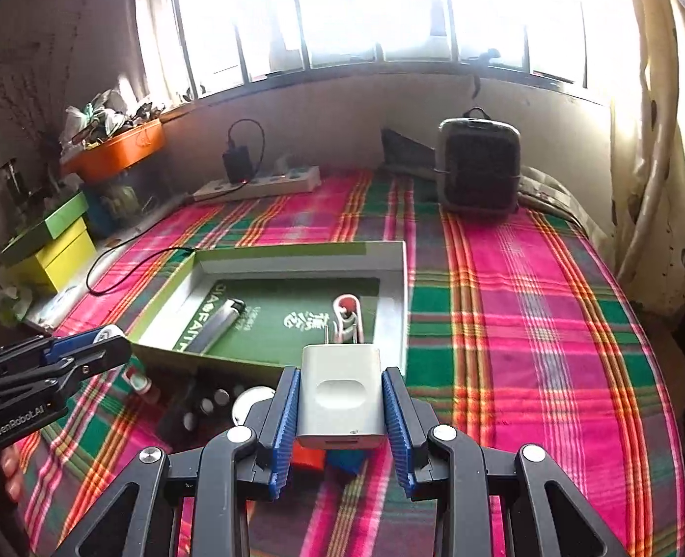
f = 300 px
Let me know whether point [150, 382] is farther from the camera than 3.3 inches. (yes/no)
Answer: yes
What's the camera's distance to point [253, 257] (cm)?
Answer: approx. 32.2 centimetres
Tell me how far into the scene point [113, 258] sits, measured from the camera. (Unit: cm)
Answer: approx. 45.5 centimetres
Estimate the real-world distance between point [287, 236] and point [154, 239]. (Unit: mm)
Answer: approx. 280 millimetres
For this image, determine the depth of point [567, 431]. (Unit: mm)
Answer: approx. 147 millimetres
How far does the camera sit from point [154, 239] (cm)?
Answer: approx. 47.4 centimetres
